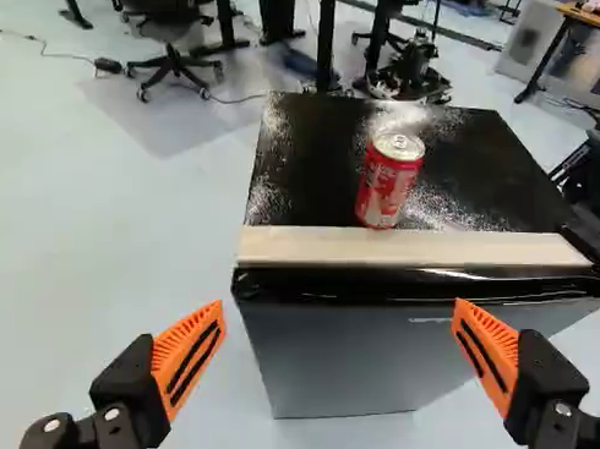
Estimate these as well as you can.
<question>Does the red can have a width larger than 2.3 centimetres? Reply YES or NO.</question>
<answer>YES</answer>
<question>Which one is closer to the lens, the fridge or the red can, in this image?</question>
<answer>red can</answer>
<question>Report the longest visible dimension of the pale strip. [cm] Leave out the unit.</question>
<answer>42.0</answer>
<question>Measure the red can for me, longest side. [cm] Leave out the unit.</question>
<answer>10.7</answer>
